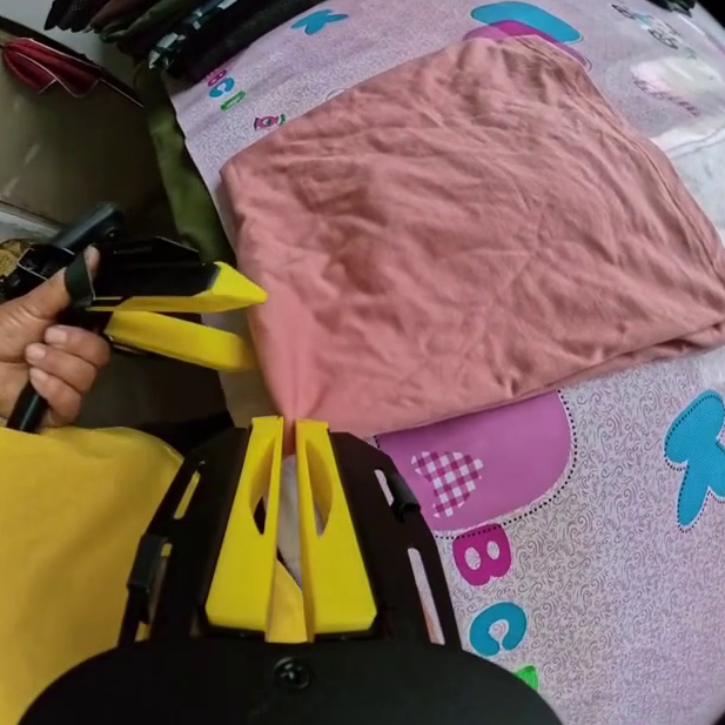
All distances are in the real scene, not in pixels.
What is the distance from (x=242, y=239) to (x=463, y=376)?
0.654 feet

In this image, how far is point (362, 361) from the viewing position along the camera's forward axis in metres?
0.218

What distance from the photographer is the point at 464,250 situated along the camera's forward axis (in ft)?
0.771

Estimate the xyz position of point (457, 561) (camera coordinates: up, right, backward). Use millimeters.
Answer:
(-135, 74, -204)

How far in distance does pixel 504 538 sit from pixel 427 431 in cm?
9.6

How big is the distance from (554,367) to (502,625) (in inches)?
7.35

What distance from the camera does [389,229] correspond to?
240mm

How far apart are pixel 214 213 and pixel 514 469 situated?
364 mm

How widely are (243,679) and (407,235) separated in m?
0.254

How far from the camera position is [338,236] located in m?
0.252

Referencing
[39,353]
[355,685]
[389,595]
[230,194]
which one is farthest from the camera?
[230,194]

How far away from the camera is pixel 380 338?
0.223 metres

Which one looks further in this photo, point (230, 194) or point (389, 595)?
point (230, 194)

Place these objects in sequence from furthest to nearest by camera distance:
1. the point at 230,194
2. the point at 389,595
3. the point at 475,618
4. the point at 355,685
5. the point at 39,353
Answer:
the point at 230,194
the point at 475,618
the point at 39,353
the point at 389,595
the point at 355,685

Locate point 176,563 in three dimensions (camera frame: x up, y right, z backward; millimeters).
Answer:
(-42, -38, -53)

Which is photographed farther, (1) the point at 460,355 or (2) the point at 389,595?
(1) the point at 460,355

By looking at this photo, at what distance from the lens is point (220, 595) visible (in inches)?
1.96

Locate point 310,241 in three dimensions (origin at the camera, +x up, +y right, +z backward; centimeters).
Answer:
(9.8, -3.8, -25.6)

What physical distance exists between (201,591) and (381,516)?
4.7cm

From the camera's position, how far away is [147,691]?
25 mm

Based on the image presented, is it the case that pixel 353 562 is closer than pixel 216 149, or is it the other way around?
pixel 353 562

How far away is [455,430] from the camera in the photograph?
223 millimetres

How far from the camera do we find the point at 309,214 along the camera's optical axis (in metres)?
0.263
